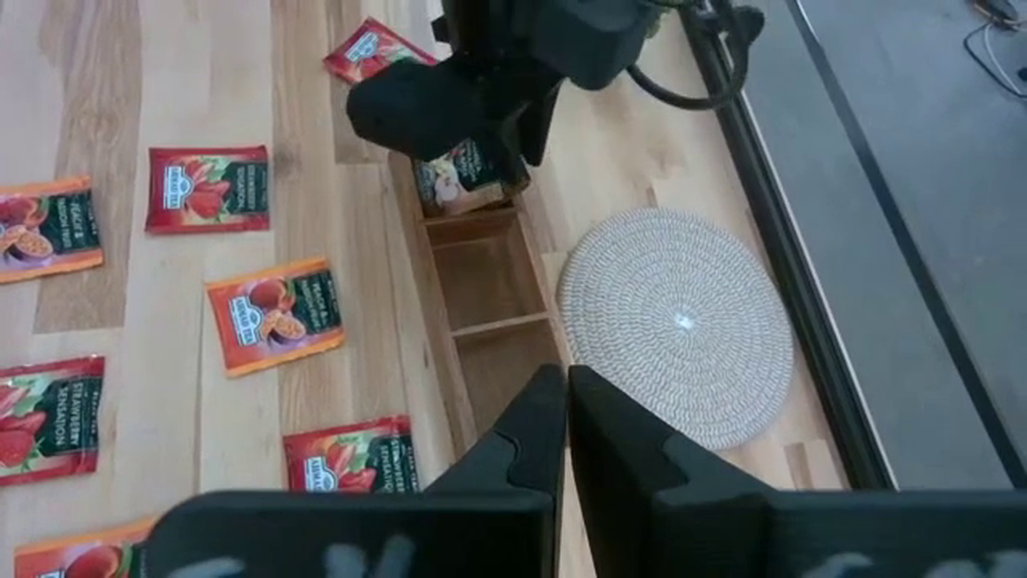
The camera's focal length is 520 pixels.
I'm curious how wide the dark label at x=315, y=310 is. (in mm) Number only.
27

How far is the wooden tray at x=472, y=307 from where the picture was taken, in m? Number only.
0.37

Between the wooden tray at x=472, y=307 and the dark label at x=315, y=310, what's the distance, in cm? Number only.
10

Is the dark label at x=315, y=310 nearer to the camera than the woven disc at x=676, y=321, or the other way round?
dark label

